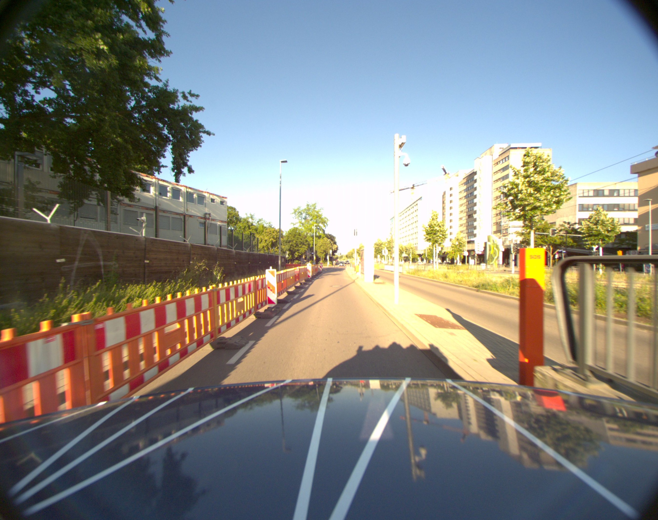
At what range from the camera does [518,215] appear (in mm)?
9945

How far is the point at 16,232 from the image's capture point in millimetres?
4675

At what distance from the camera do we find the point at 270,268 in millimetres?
23085

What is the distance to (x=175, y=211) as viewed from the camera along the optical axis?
21.7m

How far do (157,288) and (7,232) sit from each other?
3.51 meters

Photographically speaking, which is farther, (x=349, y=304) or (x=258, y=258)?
(x=258, y=258)

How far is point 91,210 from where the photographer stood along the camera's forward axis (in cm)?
1665

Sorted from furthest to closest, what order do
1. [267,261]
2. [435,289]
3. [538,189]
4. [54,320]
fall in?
1. [267,261]
2. [435,289]
3. [538,189]
4. [54,320]

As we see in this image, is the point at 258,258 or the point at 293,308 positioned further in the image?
the point at 258,258

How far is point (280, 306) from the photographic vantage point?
827cm

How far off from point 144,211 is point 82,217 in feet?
12.5

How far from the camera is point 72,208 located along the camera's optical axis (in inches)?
527

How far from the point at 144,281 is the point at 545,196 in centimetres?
1570

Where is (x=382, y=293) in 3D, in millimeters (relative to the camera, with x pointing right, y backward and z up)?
(2325, -10257, -1358)

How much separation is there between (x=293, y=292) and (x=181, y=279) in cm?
506

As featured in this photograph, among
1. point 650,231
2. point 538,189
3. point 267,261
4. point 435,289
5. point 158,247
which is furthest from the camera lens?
point 650,231

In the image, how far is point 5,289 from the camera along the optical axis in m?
4.50

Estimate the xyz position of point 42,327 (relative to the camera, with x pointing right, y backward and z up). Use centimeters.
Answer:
(-520, -418, -117)

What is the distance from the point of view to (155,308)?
262 inches

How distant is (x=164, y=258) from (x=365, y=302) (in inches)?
306

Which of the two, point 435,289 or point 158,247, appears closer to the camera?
point 158,247

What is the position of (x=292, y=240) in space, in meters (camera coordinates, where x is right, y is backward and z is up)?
(-11.02, -68.04, 6.46)

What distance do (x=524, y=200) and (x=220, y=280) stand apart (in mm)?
13979
